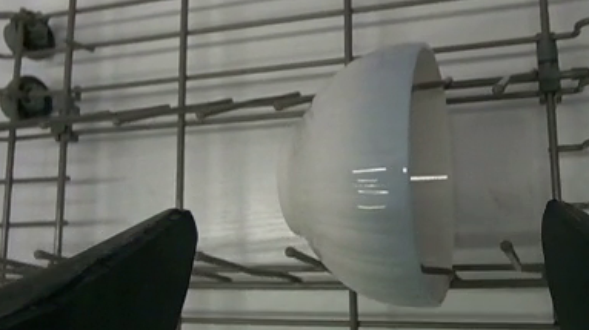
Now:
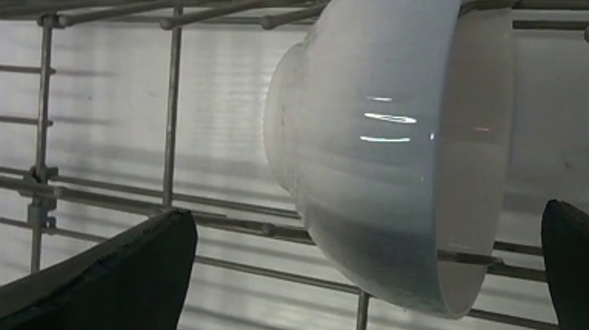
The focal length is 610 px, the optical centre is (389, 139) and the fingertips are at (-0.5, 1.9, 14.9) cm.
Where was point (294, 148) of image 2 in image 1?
[299, 200]
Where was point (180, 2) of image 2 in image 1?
[183, 109]
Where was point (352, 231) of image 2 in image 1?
[355, 251]
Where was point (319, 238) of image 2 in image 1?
[328, 260]
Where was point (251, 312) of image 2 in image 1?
out of view
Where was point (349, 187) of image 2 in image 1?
[348, 220]
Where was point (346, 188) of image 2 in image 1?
[346, 221]
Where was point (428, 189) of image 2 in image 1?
[409, 216]
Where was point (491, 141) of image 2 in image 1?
[442, 187]
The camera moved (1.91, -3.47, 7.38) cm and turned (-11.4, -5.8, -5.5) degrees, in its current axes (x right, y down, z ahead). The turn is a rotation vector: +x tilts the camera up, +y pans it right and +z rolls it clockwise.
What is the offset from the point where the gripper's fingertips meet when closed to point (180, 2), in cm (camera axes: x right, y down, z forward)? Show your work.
In image 1: (183, 109)
Lens distortion: small
With the camera's turn undone = (183, 109) rotated by (11.4, 5.8, 5.5) degrees = (254, -30)
Shift in x = 254 - 180 = 74 px
Pixels from centre = 254 - 389 = -135 px
Depth = (focal length * move right - pixels from centre * move ahead) / shift = (610 * 1.91 - (-135) * 7.38) / 74 = (1165.1 - (-996.3)) / 74 = 2161.4 / 74 = 29.2 cm
Right of the camera = (x - centre x) * depth / focal length = (180 - 389) * 29.2 / 610 = -10.0 cm
Down from the camera = (y - centre y) * depth / focal length = (2 - 139) * 29.2 / 610 = -6.6 cm
Offset = (right, down, depth) - fingertips = (-10.0, -6.6, 29.2) - (-0.5, 1.9, 14.9) = (-9.5, -8.5, 14.3) cm
Between the fingers? no
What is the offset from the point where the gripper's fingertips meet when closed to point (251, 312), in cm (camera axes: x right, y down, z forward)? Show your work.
In image 1: out of view, so can't triangulate
Depth by eye: about 31.9 cm
Right of the camera = (x - centre x) * depth / focal length = (251 - 389) * 31.9 / 610 = -7.2 cm
Down from the camera = (y - centre y) * depth / focal length = (312 - 139) * 31.9 / 610 = 9.0 cm
Offset = (right, down, depth) - fingertips = (-7.2, 9.0, 31.9) - (-0.5, 1.9, 14.9) = (-6.7, 7.1, 17.0) cm
Between the fingers? no
